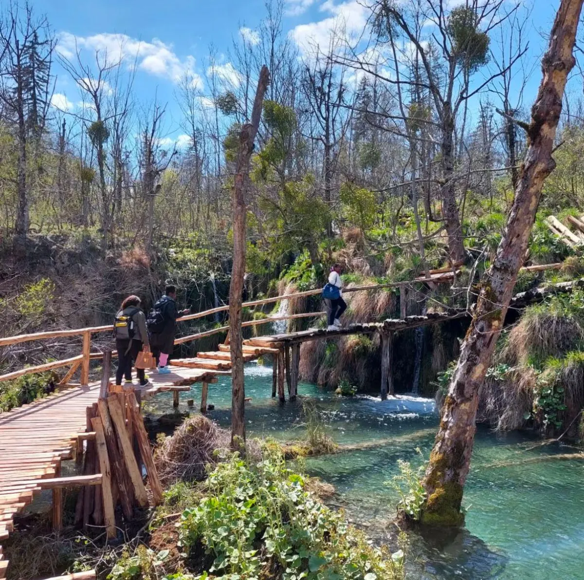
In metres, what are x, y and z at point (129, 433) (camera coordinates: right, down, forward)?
(-1.99, 1.76, 6.33)

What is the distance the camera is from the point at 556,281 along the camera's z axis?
11.1 m

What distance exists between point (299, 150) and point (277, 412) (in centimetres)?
1088

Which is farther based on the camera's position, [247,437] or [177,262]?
[177,262]

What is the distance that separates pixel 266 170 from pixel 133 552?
43.4 feet

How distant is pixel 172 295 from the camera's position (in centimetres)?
924

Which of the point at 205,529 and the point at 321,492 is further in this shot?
the point at 321,492

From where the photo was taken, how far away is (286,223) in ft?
53.7

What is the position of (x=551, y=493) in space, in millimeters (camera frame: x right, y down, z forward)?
(3524, 2764, 7004)

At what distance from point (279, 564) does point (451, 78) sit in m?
13.2

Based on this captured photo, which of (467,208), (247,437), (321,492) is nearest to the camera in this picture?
(321,492)

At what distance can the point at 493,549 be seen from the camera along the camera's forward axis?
18.1ft

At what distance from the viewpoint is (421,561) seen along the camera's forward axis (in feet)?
17.1

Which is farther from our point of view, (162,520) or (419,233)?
(419,233)

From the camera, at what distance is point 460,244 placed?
14.4m

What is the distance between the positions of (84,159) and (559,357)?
23594 mm

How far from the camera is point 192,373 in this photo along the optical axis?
33.0 feet

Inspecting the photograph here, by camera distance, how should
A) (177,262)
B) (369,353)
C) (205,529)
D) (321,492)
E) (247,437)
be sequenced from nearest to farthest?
(205,529) → (321,492) → (247,437) → (369,353) → (177,262)

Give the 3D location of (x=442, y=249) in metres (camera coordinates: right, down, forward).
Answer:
(4.42, -1.18, 15.18)

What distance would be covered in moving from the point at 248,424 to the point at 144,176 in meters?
15.1

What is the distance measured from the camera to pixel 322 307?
53.8ft

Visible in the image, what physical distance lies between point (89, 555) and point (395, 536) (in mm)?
3176

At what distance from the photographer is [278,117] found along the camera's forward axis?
15391 millimetres
